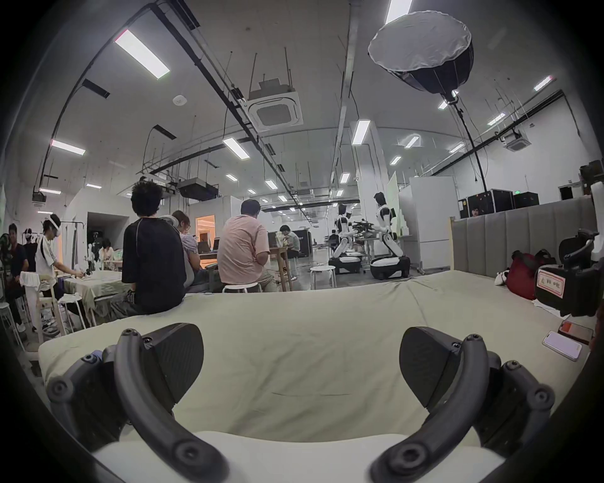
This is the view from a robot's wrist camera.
Q: Estimate depth: pixel 394,128. [cm]
A: ~567 centimeters
Q: How far is pixel 394,128 located from pixel 312,188 in cm?
A: ~472 centimeters
Q: Would you say pixel 382,317 sits under 110 centimeters away from the camera?
A: Yep
Q: Looking at this photo, what's the depth of pixel 312,188 in cm?
A: ~854 centimeters
